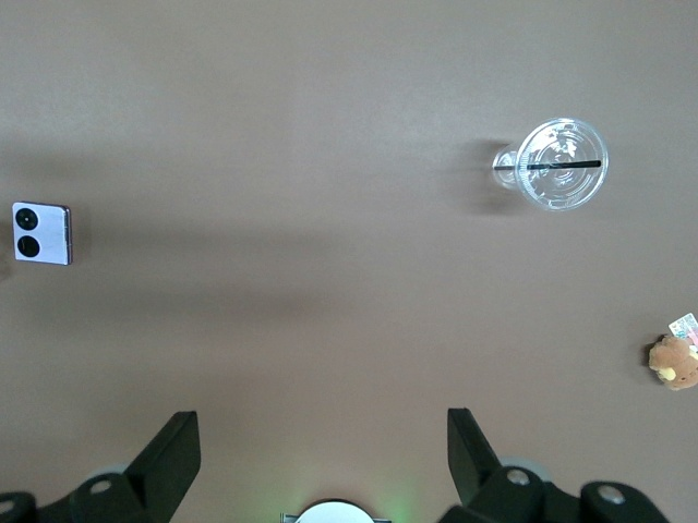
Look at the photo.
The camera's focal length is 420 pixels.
- Is point (x=248, y=494) nearer the camera than point (x=648, y=55) is? Yes or no?
- No
- At what distance from the camera does point (x=630, y=309) appear?
- About 61.5 cm
- I'd like the distance from the camera to point (x=417, y=396).
- About 65.2 cm
- From the camera's point of view, how much farther is point (x=663, y=135) than point (x=484, y=441)?
- About 43.9 cm
- Can you estimate how far point (x=630, y=309) is from point (x=648, y=55)?
- About 34.8 cm
- Compute the depth of point (x=366, y=178) in camera coordinates.
- About 58.5 cm
